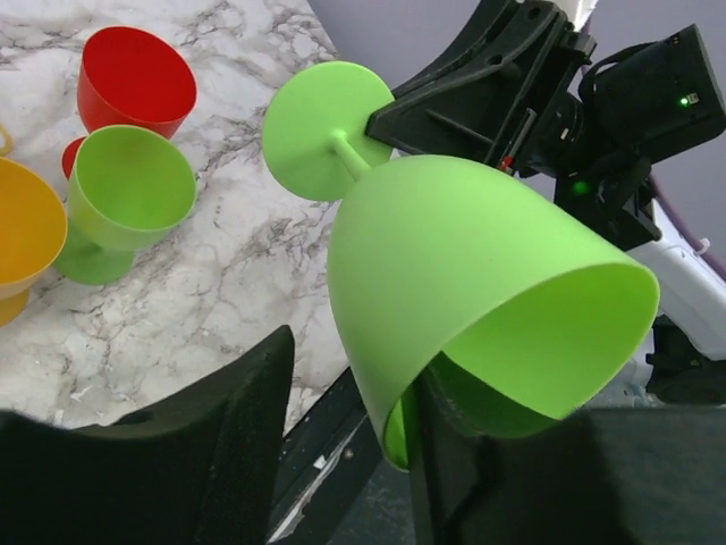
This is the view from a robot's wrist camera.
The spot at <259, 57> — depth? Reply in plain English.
The spot at <259, 57> is at a depth of 0.649 m.
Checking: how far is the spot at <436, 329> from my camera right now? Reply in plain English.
The camera sees the spot at <436, 329> at a depth of 0.099 m.
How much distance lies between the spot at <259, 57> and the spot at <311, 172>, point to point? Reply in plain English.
In the real scene, the spot at <259, 57> and the spot at <311, 172> are separated by 0.512 m, point to point.
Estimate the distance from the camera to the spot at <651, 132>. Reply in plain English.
Measured from the camera, the spot at <651, 132> is 0.291 m away.
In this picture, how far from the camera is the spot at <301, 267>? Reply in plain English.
The spot at <301, 267> is at a depth of 0.599 m.
